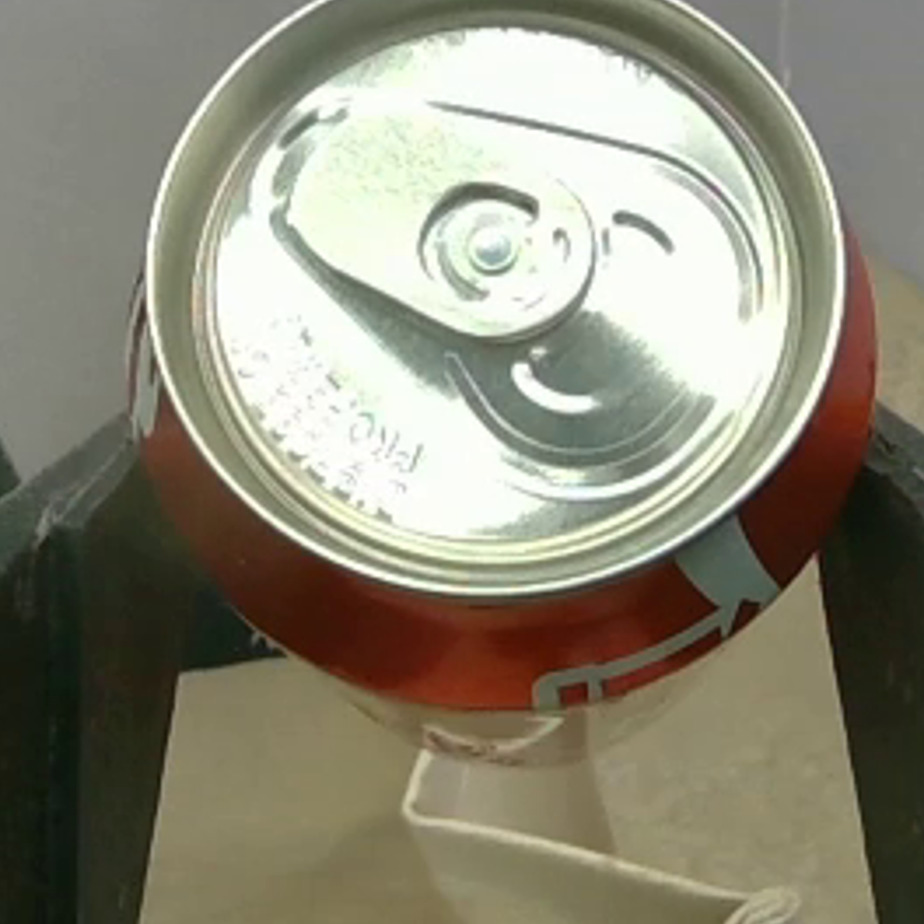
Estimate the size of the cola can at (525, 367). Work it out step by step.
Actual size ≈ 6.1 cm
Edge pixels: (246, 52), (748, 617)
Size in pixels = sqrt((748 - 246)^2 + (617 - 52)^2) = 756 px
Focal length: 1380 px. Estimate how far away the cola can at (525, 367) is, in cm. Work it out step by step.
Distance = focal length * actual size / size in pixels = 1380 * 6.1 / 756 = 11.1 cm
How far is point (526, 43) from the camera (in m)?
0.12
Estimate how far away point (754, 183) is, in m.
0.11
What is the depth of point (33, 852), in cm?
9.4
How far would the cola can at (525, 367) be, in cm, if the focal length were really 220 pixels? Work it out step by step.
Distance = focal length * actual size / size in pixels = 220 * 6.1 / 756 = 1.8 cm
